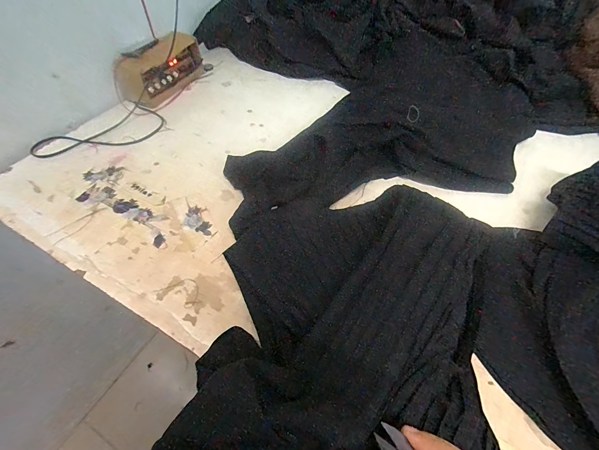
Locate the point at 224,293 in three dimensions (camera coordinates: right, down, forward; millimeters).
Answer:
(-95, 87, 368)

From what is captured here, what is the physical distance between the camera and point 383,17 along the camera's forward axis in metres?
0.628

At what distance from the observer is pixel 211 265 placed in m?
0.394

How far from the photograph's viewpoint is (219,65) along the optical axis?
2.374ft

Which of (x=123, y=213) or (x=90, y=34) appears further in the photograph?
(x=90, y=34)

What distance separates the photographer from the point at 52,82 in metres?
0.522

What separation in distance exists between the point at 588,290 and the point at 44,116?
35.15 inches

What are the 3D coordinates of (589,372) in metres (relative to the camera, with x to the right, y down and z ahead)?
(0.294, 0.150, 0.292)

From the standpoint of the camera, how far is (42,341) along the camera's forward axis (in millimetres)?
707

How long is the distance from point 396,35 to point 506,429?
680mm

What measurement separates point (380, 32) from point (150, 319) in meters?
0.686

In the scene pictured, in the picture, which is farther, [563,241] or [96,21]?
[96,21]

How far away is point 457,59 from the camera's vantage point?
58.9 centimetres

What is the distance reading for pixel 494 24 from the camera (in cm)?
61.0

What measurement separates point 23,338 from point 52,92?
1.815ft

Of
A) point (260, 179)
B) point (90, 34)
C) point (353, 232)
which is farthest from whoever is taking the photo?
point (90, 34)

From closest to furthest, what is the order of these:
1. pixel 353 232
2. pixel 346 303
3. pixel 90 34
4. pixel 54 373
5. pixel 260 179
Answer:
pixel 346 303, pixel 353 232, pixel 260 179, pixel 90 34, pixel 54 373

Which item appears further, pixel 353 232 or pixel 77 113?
pixel 77 113

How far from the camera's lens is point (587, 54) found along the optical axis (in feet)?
1.788

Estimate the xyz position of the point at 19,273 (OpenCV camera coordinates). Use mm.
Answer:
(-615, 108, 632)

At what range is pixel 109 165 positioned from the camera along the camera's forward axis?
0.511m

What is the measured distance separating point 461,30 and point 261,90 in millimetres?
445

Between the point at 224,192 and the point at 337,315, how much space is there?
268mm
